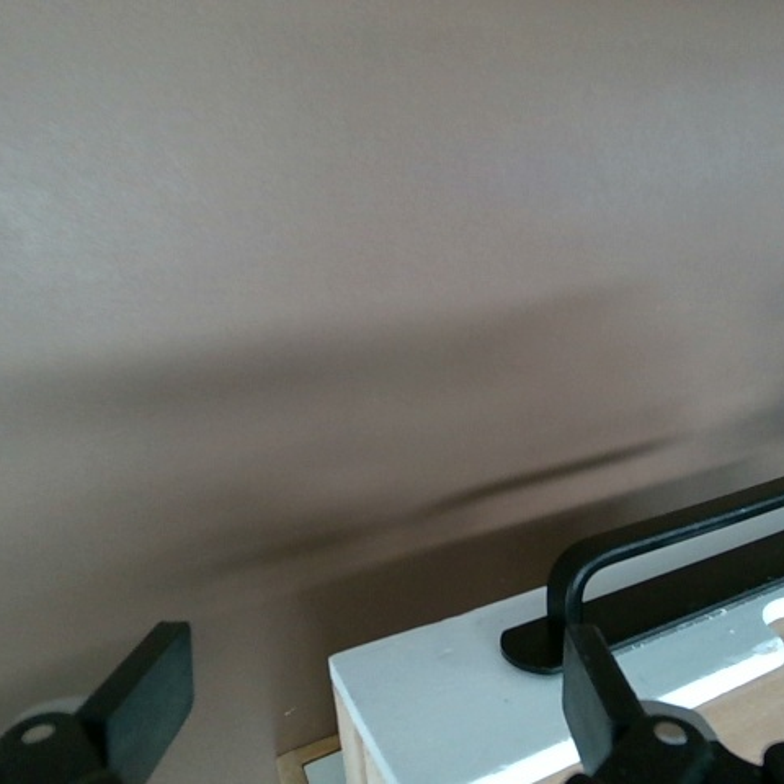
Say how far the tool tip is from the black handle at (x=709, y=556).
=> About 168mm straight-line.
